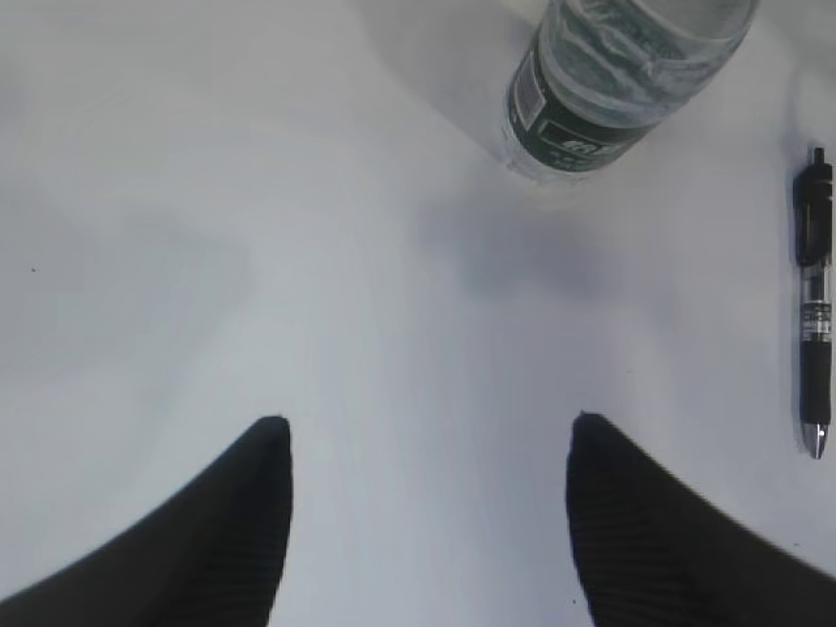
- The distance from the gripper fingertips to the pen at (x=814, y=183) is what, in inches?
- Roughly 10.3 inches.
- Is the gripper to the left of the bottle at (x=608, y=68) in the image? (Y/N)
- Y
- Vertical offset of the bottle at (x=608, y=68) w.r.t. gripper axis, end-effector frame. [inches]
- Move 2.6 inches up.
